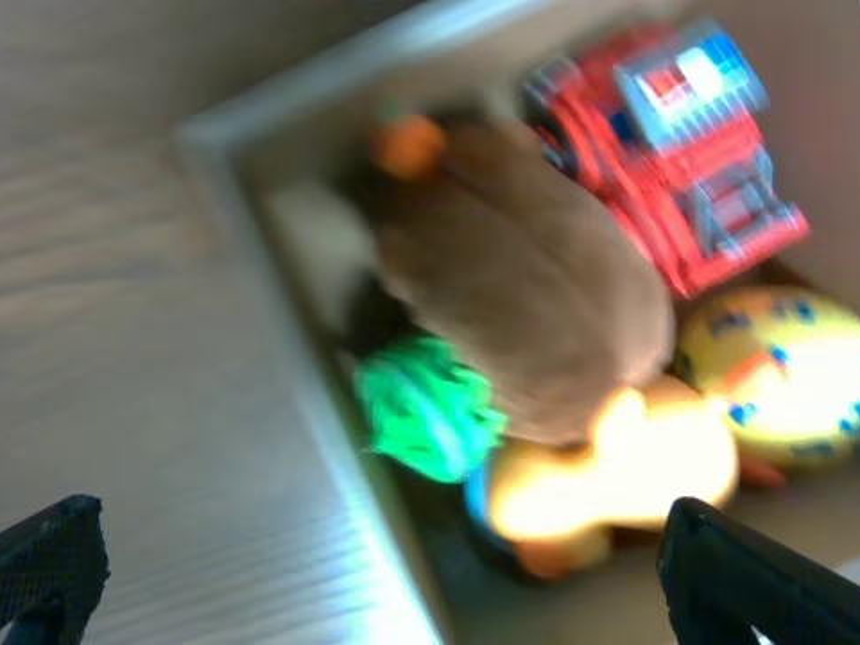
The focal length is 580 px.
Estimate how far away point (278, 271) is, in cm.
25.2
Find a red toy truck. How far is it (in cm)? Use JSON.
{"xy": [642, 108], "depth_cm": 18.1}
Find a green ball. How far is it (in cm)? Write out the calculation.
Pixel: (434, 420)
Edges: (370, 358), (481, 463)
Span in the image = √((481 − 370)² + (463 − 358)²) = 153 px
Physical span ≈ 5.1 cm
Depth = focal length × physical span / span in the image = 580 × 5.1 / 153 = 19.3 cm
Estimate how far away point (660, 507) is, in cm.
19.2
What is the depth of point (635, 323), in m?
0.169
